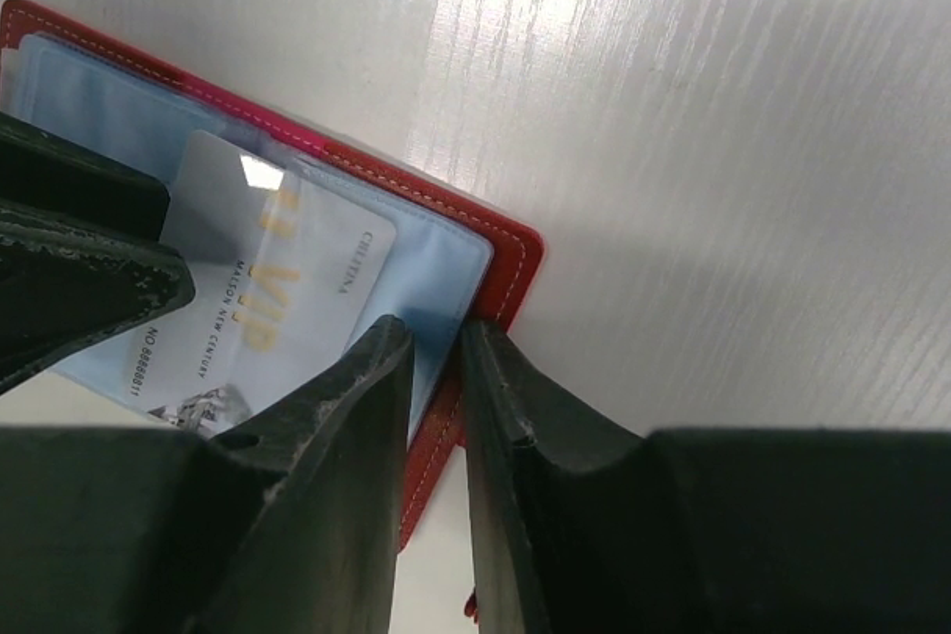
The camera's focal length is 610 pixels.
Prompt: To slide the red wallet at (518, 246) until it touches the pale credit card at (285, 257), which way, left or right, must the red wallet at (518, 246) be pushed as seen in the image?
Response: left

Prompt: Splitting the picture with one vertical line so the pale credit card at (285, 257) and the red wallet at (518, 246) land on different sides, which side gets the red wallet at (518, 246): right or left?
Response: right

